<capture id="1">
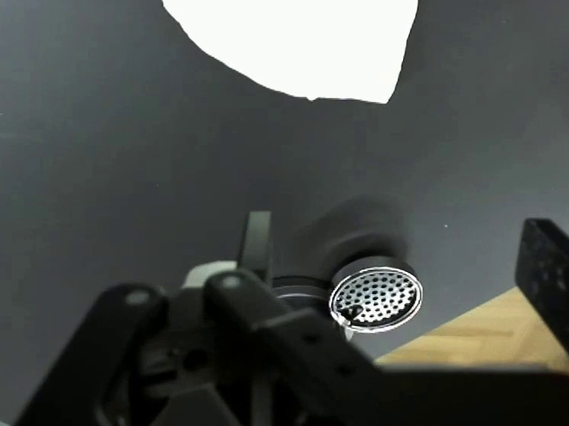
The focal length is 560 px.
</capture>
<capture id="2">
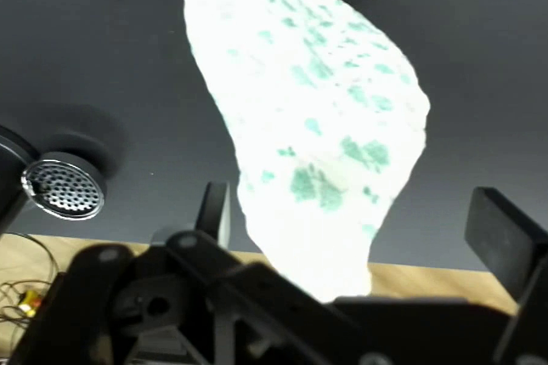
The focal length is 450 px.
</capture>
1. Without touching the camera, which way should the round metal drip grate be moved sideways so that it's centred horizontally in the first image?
left
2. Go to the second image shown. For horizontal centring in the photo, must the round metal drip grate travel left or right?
right
